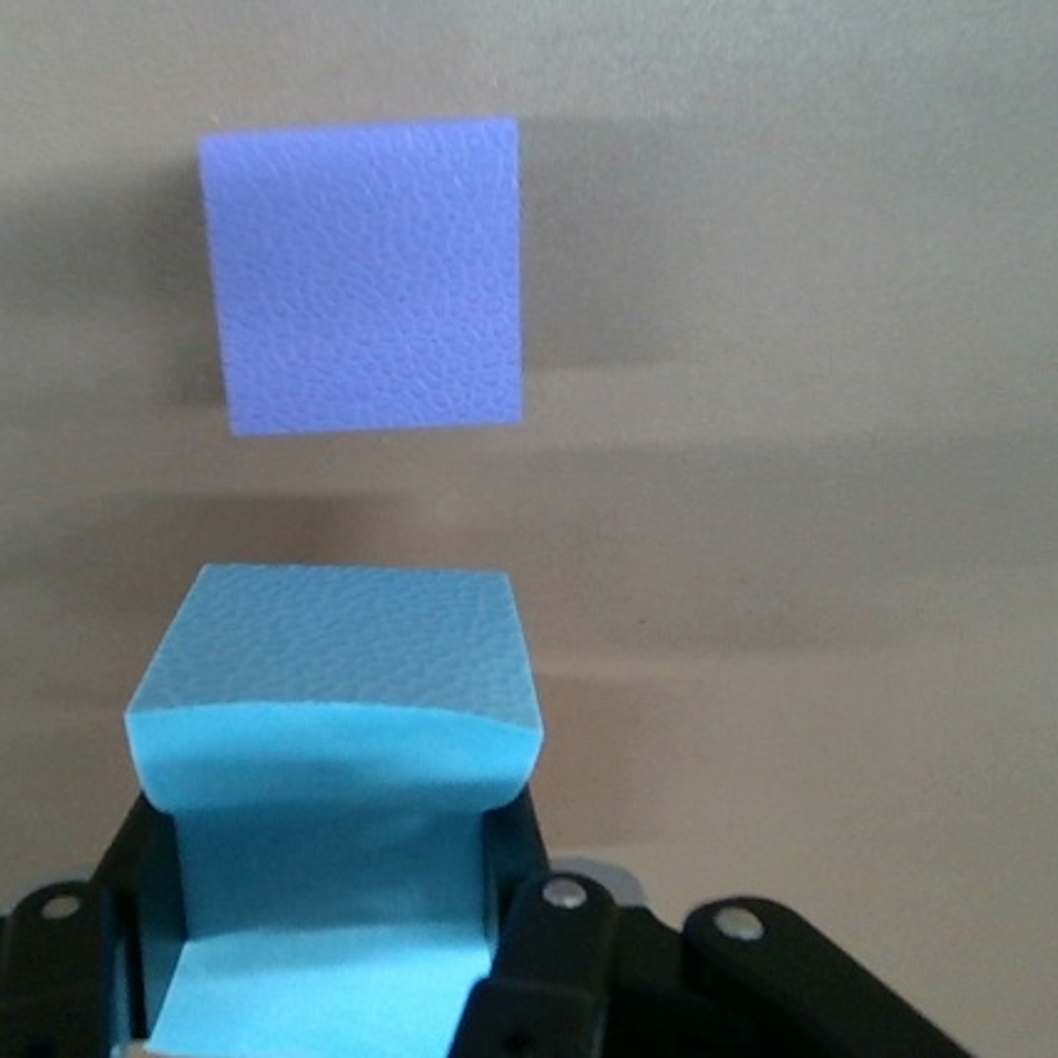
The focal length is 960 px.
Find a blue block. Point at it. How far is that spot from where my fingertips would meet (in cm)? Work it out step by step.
Where the fingertips would meet: pixel (337, 815), depth: about 16.4 cm
Blue block: pixel (363, 244), depth: about 17.9 cm
Ahead = object depth - fingertip depth = 17.9 - 16.4 = 1.5 cm
Right of the fingertips: about 0.4 cm
Down from the fingertips: about -10.1 cm
Total distance = sqrt(ahead^2 + right^2 + down^2) = sqrt(1.5^2 + 0.4^2 + (-10.1)^2) = 10.2 cm
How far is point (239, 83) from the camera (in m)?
0.229
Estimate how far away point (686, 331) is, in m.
0.248
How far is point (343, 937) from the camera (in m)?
0.149
